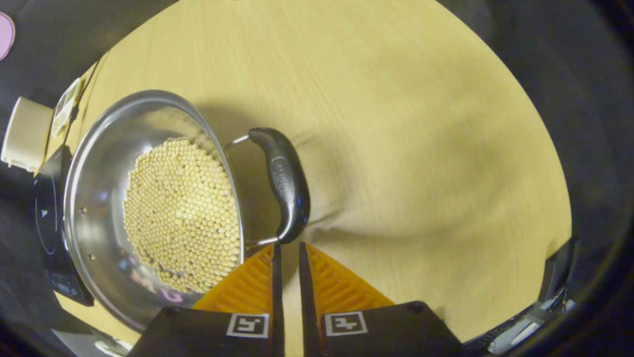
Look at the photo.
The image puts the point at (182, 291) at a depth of 8.3 inches.
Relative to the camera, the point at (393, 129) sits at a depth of 8.0 inches.
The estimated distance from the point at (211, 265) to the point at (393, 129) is 9.0 inches.
